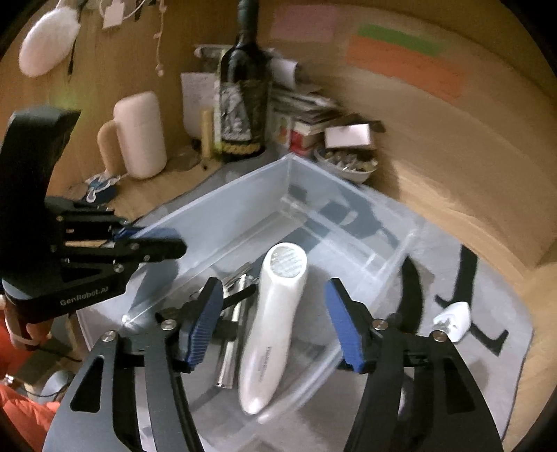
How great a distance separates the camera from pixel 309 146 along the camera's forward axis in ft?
1.100

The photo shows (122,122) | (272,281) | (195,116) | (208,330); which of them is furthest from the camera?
(195,116)

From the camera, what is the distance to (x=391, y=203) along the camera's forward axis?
31.0 cm

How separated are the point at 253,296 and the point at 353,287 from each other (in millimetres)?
106

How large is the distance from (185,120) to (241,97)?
0.212 metres

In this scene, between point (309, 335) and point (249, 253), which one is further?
point (249, 253)

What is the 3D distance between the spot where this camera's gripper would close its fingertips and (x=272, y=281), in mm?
41

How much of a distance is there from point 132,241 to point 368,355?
15.7cm

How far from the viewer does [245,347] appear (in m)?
0.146

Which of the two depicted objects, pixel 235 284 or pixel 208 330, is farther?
pixel 235 284

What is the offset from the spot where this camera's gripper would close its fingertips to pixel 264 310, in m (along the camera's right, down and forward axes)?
(-0.008, 0.026, 0.032)

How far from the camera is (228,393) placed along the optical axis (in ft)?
0.436

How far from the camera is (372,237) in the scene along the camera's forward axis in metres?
0.212

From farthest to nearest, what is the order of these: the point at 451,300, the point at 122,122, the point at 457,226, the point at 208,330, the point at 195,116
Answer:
1. the point at 195,116
2. the point at 457,226
3. the point at 122,122
4. the point at 451,300
5. the point at 208,330

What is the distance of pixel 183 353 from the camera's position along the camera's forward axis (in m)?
0.062

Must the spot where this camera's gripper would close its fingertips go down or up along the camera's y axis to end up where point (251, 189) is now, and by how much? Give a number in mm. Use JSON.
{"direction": "up", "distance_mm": 80}

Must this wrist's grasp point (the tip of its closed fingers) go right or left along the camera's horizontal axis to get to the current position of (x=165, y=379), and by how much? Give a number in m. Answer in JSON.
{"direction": "left", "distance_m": 0.033}

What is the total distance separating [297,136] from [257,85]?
110 mm

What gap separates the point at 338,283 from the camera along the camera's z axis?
0.110m

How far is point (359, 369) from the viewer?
5.9cm

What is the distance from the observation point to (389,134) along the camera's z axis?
1.022 feet

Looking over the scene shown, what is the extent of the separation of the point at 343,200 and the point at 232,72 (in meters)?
0.225

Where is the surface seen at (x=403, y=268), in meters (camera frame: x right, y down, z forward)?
(0.163, 0.047, 0.231)

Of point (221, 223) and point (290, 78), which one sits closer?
point (221, 223)

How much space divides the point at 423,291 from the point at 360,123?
0.844ft

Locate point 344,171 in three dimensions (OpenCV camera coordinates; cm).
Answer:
(10.9, -9.1, 30.6)

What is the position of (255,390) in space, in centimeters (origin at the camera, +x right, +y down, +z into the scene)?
(-1.3, 11.4, 12.2)
